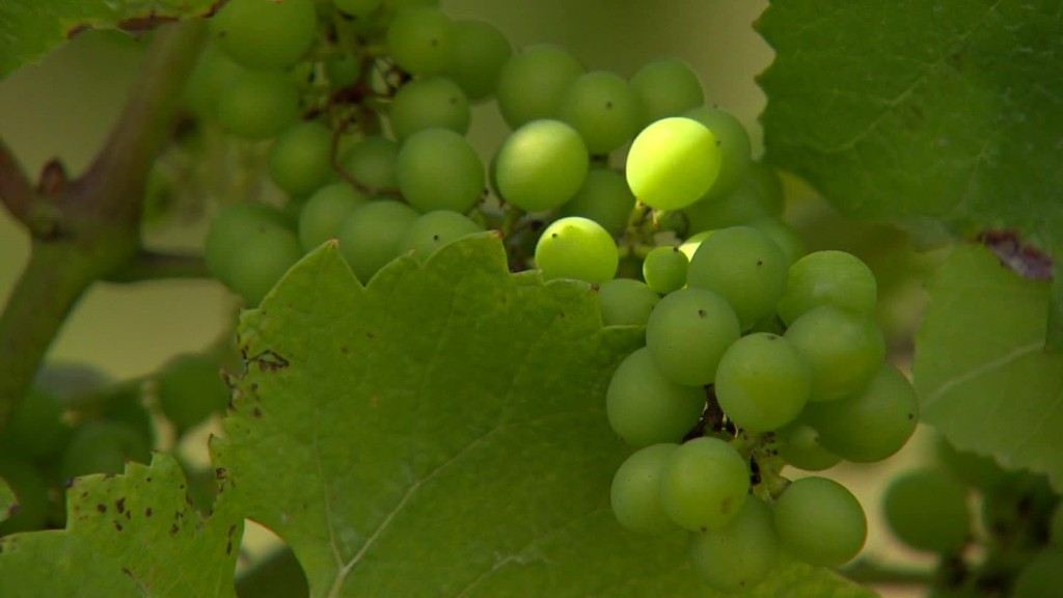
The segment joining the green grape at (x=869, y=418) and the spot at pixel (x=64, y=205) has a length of 142 millimetres.
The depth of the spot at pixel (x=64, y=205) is 329 millimetres.
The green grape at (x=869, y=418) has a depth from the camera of 254 millimetres.
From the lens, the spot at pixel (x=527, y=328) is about 267 millimetres away.
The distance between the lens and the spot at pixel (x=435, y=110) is 302 millimetres.
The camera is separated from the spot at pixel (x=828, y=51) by 303 millimetres.
